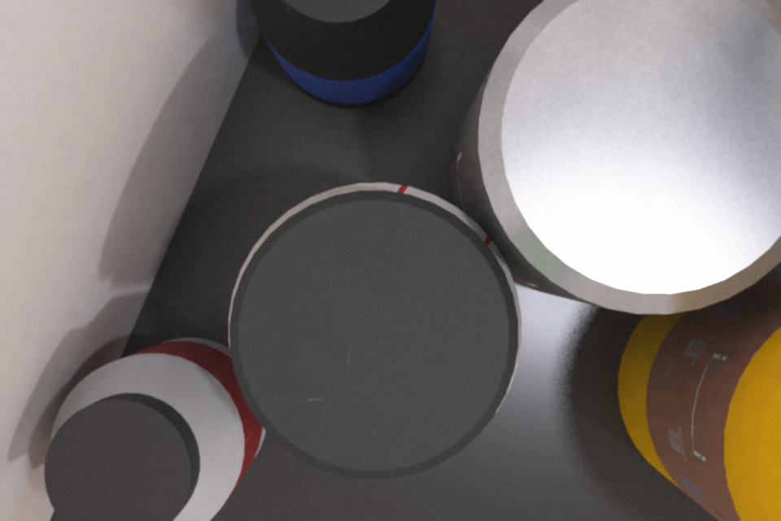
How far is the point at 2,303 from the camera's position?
22.2cm

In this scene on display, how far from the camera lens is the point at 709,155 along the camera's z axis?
239 mm

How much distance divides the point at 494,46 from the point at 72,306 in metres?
0.146

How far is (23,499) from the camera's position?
0.312 meters

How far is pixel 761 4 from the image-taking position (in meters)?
0.242

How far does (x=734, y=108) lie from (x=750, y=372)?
4.9cm

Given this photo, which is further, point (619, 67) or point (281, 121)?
point (281, 121)

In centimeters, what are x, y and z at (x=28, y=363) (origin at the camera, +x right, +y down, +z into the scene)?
(-7.2, 2.1, 26.0)

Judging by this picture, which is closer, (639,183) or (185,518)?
(639,183)

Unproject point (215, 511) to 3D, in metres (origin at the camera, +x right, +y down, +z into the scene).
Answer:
(-0.040, 0.057, 0.294)

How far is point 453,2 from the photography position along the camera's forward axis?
361mm

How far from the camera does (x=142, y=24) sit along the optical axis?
0.771 feet

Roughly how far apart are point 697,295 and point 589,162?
0.032 meters

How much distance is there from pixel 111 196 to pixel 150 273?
0.281 ft

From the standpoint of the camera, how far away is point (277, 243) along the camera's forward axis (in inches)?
9.85

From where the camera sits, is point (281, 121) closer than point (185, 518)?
No

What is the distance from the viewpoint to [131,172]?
27.7 cm
